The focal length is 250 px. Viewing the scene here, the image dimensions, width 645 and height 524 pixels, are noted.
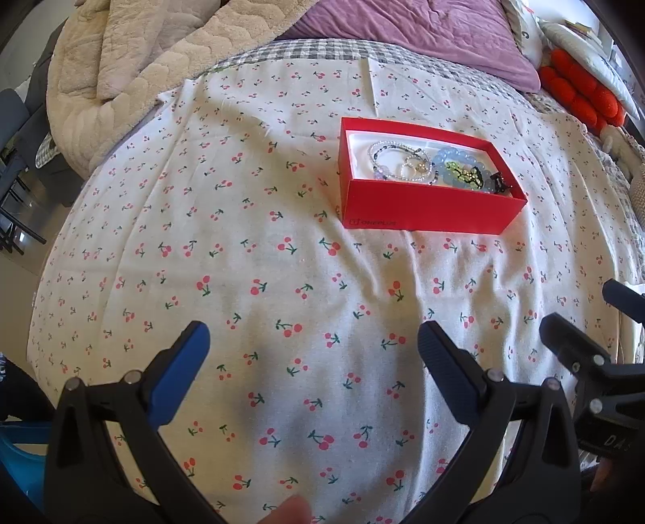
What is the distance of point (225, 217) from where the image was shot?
220 millimetres

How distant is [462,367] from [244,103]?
359 millimetres

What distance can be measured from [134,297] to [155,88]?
0.418 metres

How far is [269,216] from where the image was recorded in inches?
8.46

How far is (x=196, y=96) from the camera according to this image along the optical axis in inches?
13.18

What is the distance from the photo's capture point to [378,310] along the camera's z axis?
18.1 cm

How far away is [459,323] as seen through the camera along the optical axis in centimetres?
17.2

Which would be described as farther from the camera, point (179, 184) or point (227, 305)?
point (179, 184)

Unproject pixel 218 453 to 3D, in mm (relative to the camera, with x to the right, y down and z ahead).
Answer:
(-66, 142, 124)

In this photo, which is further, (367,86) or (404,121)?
(367,86)

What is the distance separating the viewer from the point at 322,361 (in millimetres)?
160

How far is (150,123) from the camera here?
32.3 centimetres

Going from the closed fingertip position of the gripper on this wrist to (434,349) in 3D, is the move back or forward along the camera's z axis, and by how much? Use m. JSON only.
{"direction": "back", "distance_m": 0.038}

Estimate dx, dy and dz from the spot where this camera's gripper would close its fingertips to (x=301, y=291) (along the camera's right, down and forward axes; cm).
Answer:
(-0.8, -0.6, 5.4)

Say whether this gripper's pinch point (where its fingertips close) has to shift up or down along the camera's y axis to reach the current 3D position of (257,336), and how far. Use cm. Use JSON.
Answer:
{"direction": "down", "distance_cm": 2.5}

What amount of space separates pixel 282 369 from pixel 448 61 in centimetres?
71.8

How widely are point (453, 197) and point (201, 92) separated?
41.4 centimetres

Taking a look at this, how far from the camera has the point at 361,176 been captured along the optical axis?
196 millimetres

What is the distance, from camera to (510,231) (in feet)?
0.676

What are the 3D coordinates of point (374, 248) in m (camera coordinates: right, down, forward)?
(0.053, -0.005, 0.206)

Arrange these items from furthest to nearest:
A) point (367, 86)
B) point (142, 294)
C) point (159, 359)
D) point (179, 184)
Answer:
point (367, 86)
point (179, 184)
point (142, 294)
point (159, 359)

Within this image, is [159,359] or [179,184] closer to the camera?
[159,359]

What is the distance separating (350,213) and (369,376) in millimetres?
126

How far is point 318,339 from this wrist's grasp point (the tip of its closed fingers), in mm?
46

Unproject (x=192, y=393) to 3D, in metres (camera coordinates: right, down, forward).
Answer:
(-0.089, 0.104, 0.147)

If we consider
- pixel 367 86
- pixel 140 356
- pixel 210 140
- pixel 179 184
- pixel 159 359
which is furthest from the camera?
pixel 367 86

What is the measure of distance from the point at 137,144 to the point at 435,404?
0.519 metres
